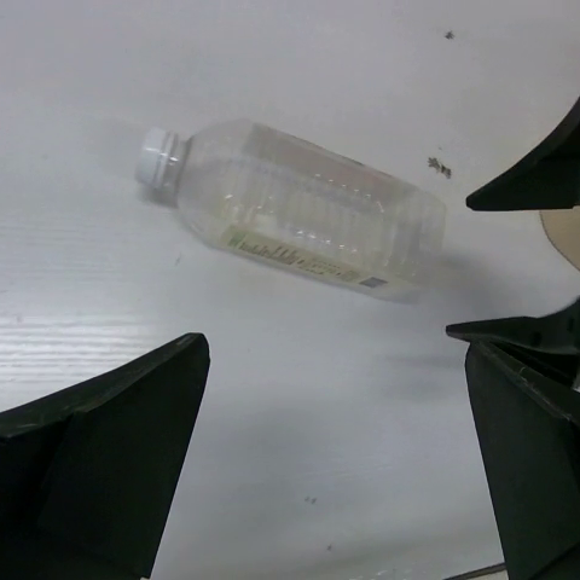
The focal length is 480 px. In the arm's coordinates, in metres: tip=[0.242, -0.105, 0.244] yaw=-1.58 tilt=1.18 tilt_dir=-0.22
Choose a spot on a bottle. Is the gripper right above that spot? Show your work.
Bottle: at (300, 212)
Going straight down, the gripper lands at: (206, 384)
Offset right in the image ~ 0.044 m
Offset up in the image ~ 0.118 m
Image right, in the arm's axes = (cos(yaw), sin(yaw)) = (cos(-1.58), sin(-1.58)) = (-0.009, -1.000)
Image up, in the arm's axes = (-sin(yaw), cos(yaw)) = (1.000, -0.009)
Move = offset right * image right + offset up * image up = 0.044 * (-0.009, -1.000) + 0.118 * (1.000, -0.009) = (0.118, -0.045) m
New position = tip + move = (0.242, -0.105) + (0.118, -0.045) = (0.360, -0.150) m
Distance to move = sqrt(0.118**2 + (-0.045)**2) = 0.126 m
Lined up (within 0.02 m)? 0.126 >= 0.02, so no
